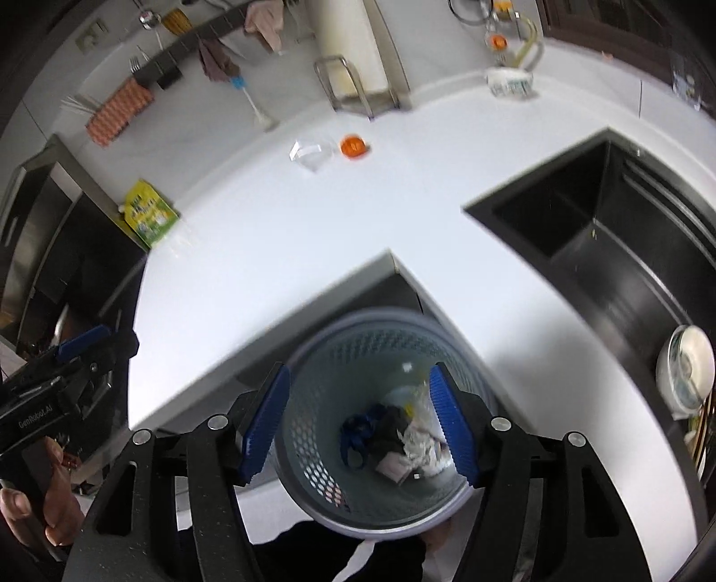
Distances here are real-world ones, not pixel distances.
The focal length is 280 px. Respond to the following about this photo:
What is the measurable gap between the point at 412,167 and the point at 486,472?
0.387 meters

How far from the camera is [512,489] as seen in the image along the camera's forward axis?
0.159ft

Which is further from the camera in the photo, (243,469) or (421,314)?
(421,314)

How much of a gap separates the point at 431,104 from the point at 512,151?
0.280m

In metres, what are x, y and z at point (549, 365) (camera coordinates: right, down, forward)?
(0.148, 0.046, 0.174)

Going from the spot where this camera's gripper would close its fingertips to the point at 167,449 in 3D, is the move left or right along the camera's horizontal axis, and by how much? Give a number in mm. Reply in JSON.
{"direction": "left", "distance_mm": 64}

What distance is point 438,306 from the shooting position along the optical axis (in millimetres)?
242

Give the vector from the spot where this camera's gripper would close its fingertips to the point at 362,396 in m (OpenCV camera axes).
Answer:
(0.005, 0.129, 0.352)

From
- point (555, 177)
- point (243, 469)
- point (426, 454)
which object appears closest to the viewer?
point (243, 469)

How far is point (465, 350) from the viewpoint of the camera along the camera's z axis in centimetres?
23.1

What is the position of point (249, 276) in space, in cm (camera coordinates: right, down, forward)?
(-15.0, -4.0, 35.3)

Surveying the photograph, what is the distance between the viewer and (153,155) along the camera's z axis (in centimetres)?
49.6

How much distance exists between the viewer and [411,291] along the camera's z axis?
0.357 meters

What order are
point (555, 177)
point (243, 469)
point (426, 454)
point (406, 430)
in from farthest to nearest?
1. point (406, 430)
2. point (426, 454)
3. point (555, 177)
4. point (243, 469)

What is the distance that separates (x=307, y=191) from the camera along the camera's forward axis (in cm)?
41.6

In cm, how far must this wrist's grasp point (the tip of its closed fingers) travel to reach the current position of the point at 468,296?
14.5

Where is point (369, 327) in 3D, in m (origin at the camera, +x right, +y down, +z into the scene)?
(0.012, 0.028, 0.347)

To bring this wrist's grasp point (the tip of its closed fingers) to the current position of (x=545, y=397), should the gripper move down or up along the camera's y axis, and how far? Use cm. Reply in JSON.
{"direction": "down", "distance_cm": 3.2}

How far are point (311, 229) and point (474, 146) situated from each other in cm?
27.6

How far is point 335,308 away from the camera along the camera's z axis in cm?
32.0

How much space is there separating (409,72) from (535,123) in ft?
0.911

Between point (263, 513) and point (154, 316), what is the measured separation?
100.3cm

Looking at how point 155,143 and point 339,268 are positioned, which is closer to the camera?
point 339,268

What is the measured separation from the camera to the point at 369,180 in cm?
37.1

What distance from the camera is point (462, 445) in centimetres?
7.6

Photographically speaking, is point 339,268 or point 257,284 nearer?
point 339,268

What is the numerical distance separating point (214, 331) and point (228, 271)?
0.102 metres
